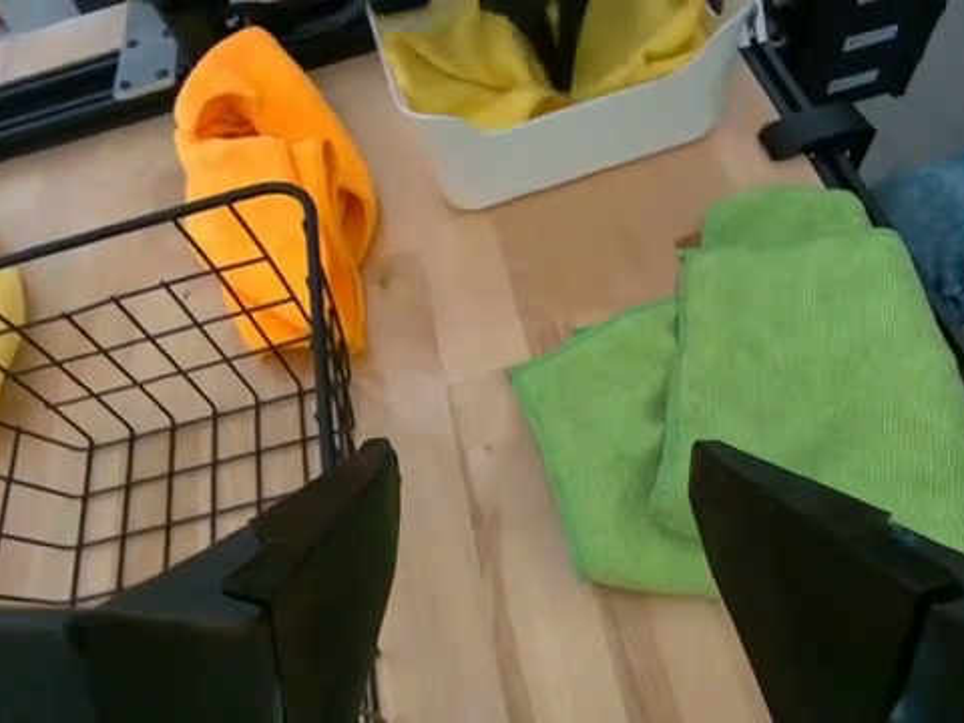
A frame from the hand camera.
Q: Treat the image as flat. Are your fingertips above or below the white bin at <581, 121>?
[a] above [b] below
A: b
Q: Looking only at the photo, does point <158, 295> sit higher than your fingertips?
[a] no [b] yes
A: b
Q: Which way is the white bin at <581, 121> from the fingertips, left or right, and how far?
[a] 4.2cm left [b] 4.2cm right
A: b
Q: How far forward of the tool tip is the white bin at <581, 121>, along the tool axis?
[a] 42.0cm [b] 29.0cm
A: b
